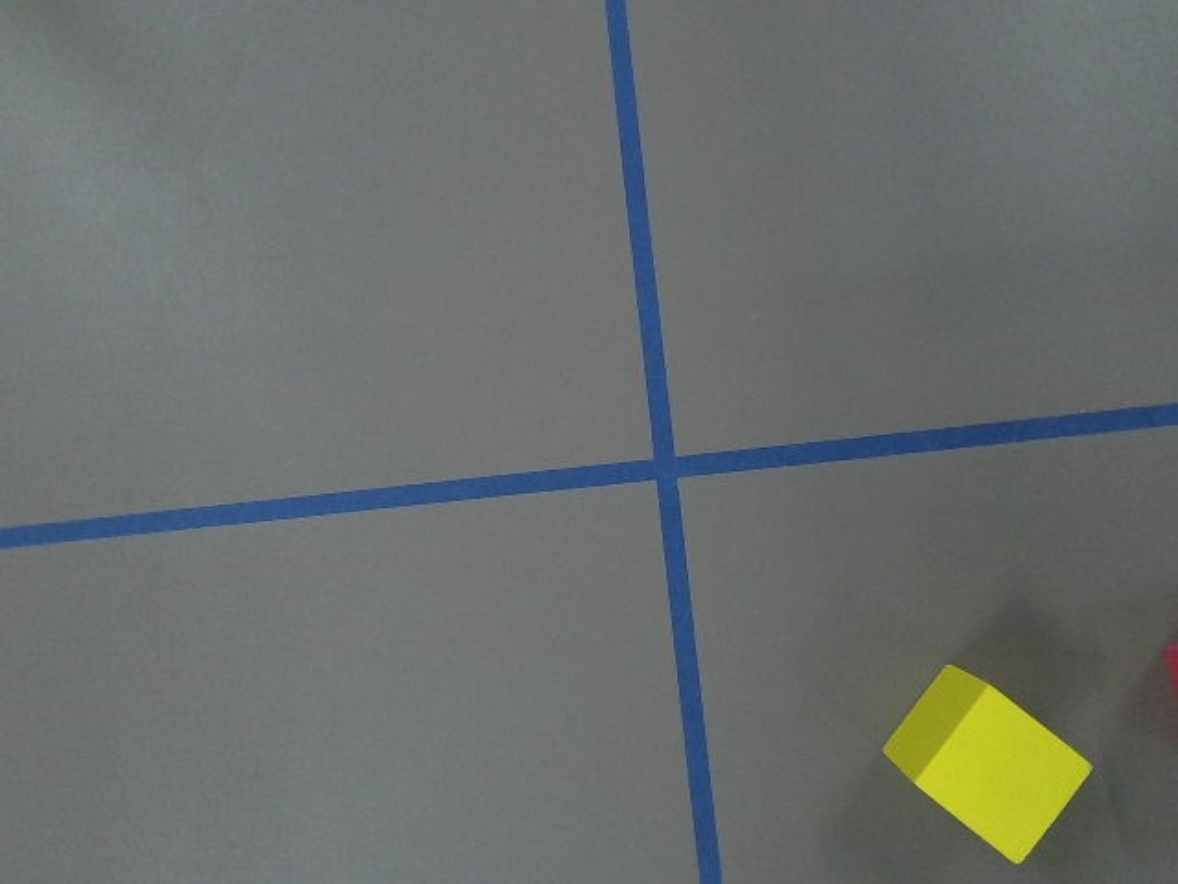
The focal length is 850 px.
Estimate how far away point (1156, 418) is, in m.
0.389
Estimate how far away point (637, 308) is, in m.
0.408
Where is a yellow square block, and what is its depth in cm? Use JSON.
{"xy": [980, 756], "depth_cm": 33.5}
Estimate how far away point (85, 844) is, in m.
0.408
